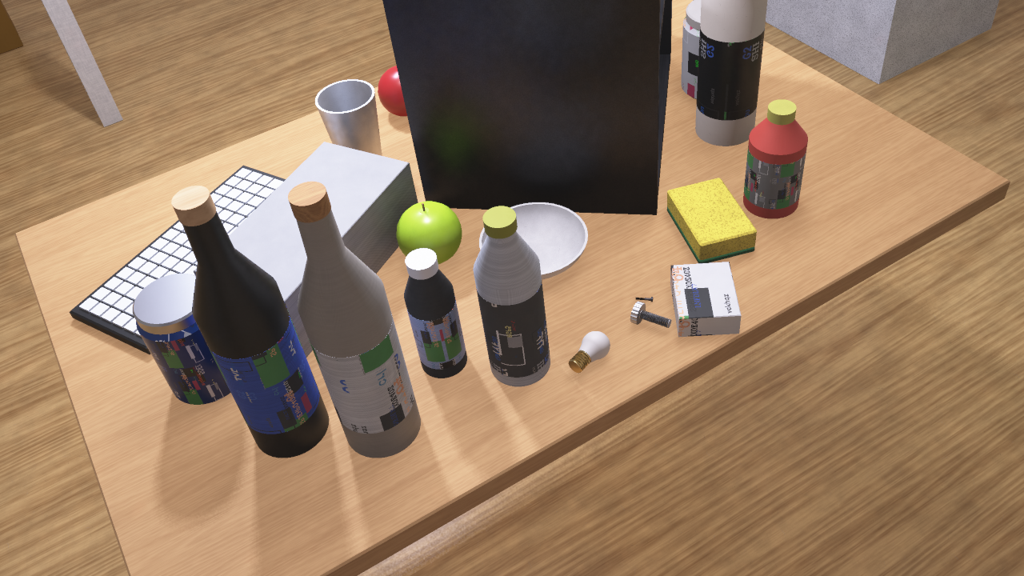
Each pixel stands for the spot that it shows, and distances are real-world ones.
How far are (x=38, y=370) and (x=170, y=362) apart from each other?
1.283 meters

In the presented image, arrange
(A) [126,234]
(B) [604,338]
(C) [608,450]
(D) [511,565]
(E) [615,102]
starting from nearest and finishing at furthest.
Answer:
(B) [604,338] < (E) [615,102] < (A) [126,234] < (D) [511,565] < (C) [608,450]

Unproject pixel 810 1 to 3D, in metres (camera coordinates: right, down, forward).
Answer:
(0.805, -0.775, 2.513)

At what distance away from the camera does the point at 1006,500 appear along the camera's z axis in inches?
61.52

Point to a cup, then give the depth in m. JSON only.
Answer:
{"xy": [352, 122], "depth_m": 1.157}

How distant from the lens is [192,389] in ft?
3.122

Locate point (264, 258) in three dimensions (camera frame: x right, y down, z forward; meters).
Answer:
(-0.265, -0.031, 0.996)

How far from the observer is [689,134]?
48.19 inches

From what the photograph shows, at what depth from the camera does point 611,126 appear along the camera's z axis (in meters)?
1.036

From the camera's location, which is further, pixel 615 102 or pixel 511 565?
pixel 511 565

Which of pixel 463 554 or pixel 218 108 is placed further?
pixel 218 108

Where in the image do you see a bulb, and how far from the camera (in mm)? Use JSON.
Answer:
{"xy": [590, 350], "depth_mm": 945}

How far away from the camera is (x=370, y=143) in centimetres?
119.4

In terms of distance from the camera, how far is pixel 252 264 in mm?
797

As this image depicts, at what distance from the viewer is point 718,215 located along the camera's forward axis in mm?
1058

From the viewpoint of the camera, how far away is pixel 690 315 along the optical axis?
0.958 m

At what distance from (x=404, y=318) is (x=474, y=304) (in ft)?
0.260

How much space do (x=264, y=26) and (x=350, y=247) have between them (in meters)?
2.213

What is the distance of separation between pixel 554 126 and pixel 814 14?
175.1cm
